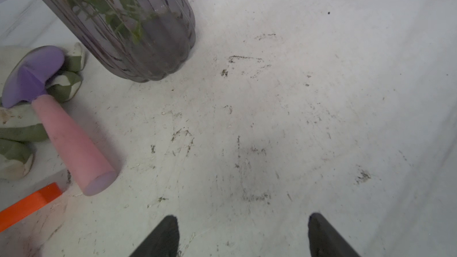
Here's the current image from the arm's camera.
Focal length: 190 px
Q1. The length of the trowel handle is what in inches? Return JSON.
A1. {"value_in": 4.1}

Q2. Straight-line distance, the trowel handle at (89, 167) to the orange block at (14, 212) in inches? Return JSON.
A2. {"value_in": 2.4}

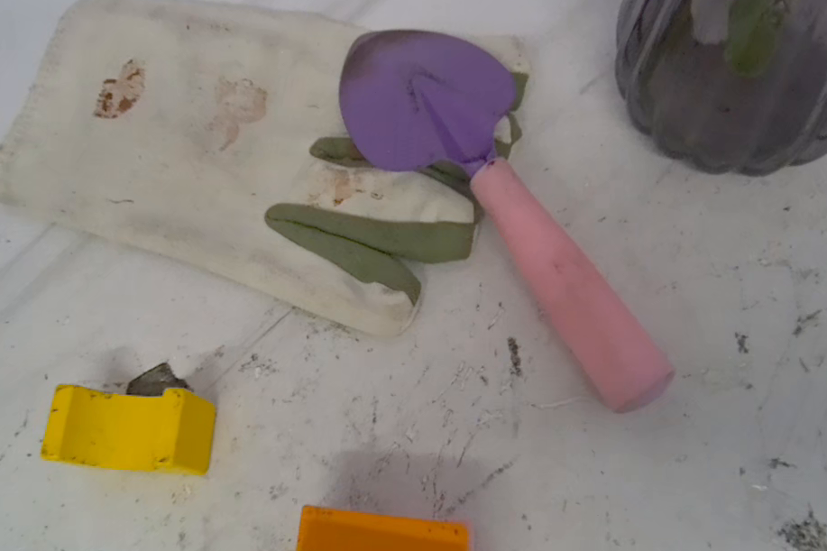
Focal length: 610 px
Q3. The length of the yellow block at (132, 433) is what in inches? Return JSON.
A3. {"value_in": 2.5}

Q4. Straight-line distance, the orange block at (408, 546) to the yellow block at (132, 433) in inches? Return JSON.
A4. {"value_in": 5.0}

